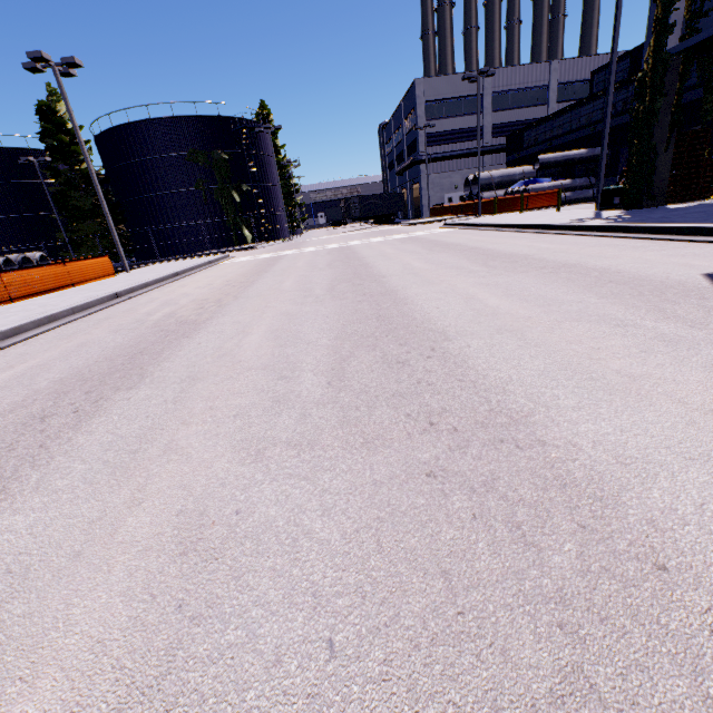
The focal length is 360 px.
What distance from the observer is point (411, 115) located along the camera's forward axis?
4556cm

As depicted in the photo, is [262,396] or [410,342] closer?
[262,396]

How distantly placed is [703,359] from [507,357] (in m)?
1.52

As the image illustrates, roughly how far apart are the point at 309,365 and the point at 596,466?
282 cm

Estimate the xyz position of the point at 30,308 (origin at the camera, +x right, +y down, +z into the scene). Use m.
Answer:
(-9.73, -1.45, 10.64)

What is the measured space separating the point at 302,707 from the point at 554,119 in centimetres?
4352

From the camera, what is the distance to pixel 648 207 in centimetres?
1437

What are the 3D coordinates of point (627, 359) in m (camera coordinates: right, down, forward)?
(2.42, 0.02, 3.18)

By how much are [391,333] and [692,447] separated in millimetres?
3161

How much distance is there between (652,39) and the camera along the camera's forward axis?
1280cm

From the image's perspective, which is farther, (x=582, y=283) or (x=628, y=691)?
(x=582, y=283)

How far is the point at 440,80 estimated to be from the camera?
41312 mm

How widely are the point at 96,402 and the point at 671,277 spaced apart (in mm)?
7973

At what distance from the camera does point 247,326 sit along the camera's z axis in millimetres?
6102

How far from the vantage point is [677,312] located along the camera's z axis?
407 cm

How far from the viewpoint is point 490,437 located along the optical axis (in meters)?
2.41

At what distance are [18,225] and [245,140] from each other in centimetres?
2480

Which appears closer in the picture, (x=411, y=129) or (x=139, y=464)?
(x=139, y=464)

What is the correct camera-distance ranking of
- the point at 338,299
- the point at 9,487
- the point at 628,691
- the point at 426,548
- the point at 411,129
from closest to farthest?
the point at 628,691, the point at 426,548, the point at 9,487, the point at 338,299, the point at 411,129

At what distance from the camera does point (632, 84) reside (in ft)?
80.5

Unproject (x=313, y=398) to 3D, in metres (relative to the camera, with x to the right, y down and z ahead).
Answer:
(-0.40, 0.39, 3.29)

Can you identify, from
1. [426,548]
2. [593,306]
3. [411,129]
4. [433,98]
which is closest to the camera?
[426,548]

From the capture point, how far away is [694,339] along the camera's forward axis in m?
3.38
